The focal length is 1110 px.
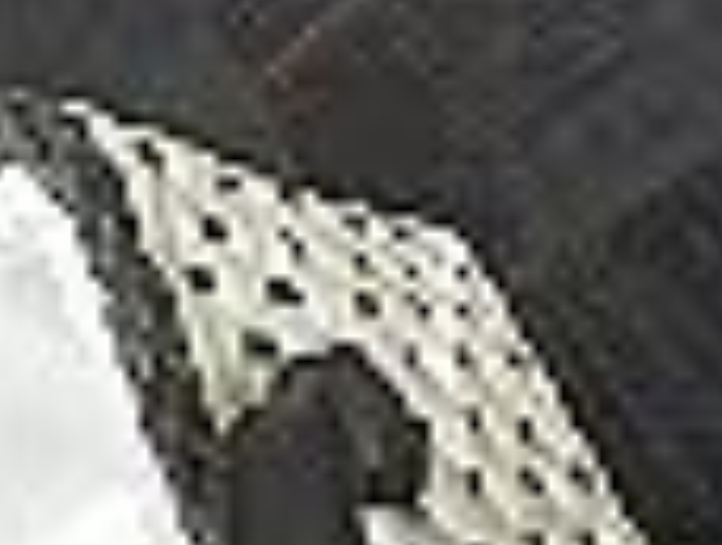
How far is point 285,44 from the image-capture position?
2.914 ft

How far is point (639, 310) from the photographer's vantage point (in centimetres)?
77.2

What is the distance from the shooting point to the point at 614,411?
77.4cm

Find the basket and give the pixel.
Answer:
[513, 500]

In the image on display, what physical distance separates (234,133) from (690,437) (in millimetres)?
409

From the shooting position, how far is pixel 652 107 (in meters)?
0.774

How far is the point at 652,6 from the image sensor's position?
0.777 m

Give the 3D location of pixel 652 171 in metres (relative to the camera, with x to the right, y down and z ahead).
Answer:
(0.182, -0.063, 0.772)

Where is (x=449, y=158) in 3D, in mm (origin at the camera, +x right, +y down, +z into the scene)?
(59, -80, 828)

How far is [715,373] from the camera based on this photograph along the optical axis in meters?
0.751

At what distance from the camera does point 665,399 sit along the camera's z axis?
762 mm

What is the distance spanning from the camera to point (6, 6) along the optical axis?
101.4 centimetres
